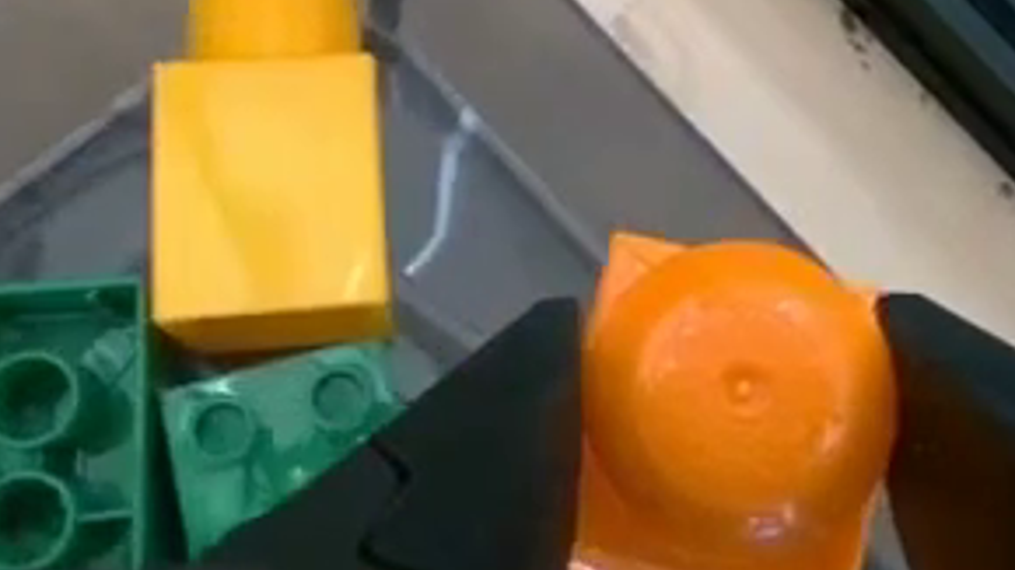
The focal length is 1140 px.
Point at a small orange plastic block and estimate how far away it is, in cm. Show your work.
Position in the image: (271, 257)
Endpoints: (152, 153), (379, 153)
Size in the image = 379 - 152 = 227 px
Physical size: about 3.1 cm
Depth = focal length * physical size / size in the image = 1140 * 3.1 / 227 = 15.6 cm
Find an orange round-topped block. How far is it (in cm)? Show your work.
Position in the image: (736, 354)
Endpoints: (736, 243), (736, 543)
Size in the image = 543 - 243 = 300 px
Physical size: about 2.4 cm
Depth = focal length * physical size / size in the image = 1140 * 2.4 / 300 = 9.1 cm
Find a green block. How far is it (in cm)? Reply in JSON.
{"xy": [29, 417], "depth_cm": 15.7}
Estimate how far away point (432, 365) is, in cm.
18.8
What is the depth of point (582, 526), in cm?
10.0
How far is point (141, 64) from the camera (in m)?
0.194
